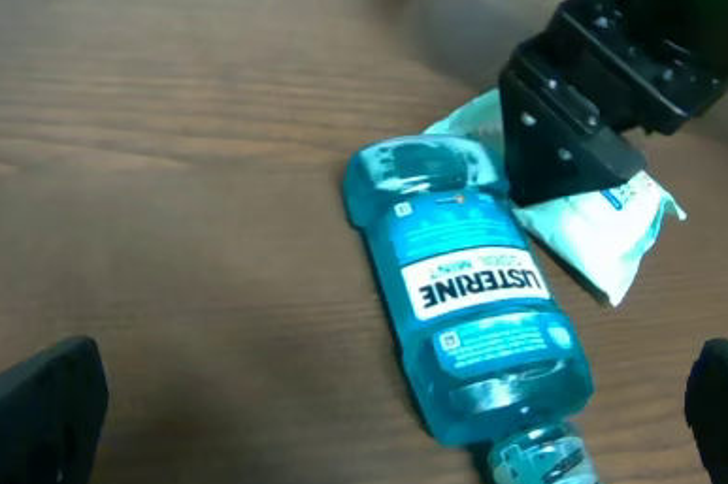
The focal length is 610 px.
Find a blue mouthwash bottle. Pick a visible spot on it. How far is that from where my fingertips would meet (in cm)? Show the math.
Where the fingertips would meet: pixel (386, 376), depth ≈ 9.5 cm
Blue mouthwash bottle: pixel (495, 366), depth ≈ 21.1 cm
Forward = object depth - fingertip depth = 21.1 - 9.5 = 11.6 cm
Right of the fingertips ≈ 3.6 cm
Down from the fingertips ≈ 3.8 cm
Total distance = sqrt(forward^2 + right^2 + down^2) = sqrt(11.6^2 + 3.6^2 + 3.8^2) = 12.7 cm
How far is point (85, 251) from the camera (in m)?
0.25
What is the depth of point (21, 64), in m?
0.32
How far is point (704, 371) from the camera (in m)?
0.09
